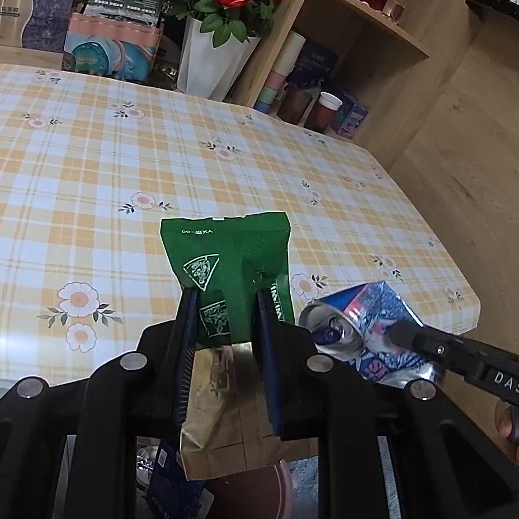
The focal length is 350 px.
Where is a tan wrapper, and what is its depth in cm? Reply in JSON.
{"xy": [225, 436], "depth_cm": 9.4}
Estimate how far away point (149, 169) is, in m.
0.473
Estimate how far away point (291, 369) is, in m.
0.078
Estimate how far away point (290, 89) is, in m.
0.874
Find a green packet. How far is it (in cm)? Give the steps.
Pixel: (225, 256)
Edge pixels: (224, 218), (232, 343)
Size in pixels = sqrt((232 - 224)^2 + (343 - 218)^2) = 125 px
Physical size: about 4.8 cm
Distance = focal length * physical size / size in pixels = 350 * 4.8 / 125 = 13.4 cm
